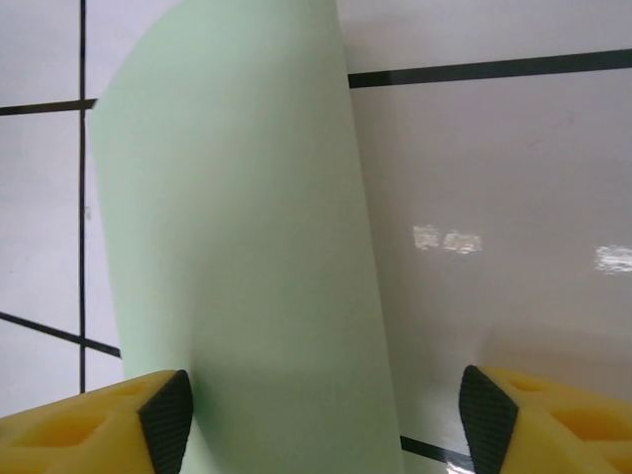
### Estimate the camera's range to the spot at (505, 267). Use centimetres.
About 9.7 cm

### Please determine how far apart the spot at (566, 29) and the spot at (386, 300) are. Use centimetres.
About 7.7 cm

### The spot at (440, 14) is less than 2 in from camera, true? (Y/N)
N

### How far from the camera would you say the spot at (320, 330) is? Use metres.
About 0.099 m

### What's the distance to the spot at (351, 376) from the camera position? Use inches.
About 3.9 in

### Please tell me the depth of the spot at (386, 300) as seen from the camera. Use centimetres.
About 11.0 cm

